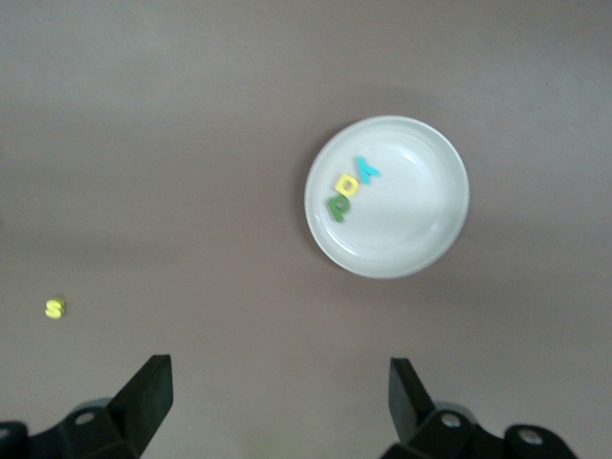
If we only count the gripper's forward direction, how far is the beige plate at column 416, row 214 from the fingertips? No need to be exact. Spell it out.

Thirty-one centimetres

